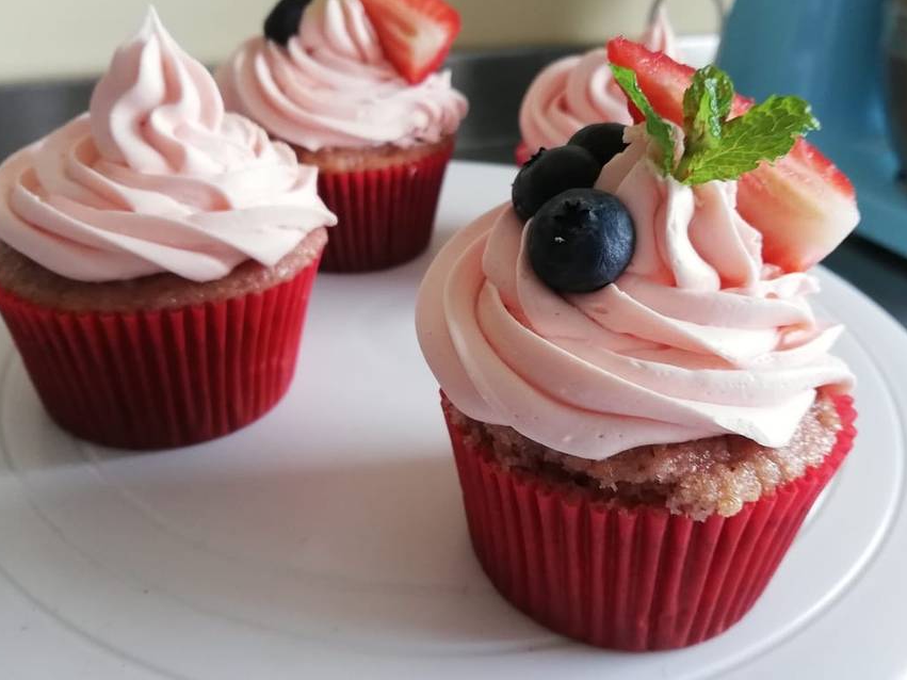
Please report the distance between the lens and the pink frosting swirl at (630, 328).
~220mm.
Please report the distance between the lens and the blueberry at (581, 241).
~217mm.
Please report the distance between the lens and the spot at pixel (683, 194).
~225mm.
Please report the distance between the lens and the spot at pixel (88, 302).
~266mm.
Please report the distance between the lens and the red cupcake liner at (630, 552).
~229mm.
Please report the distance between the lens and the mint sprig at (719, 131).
~219mm.
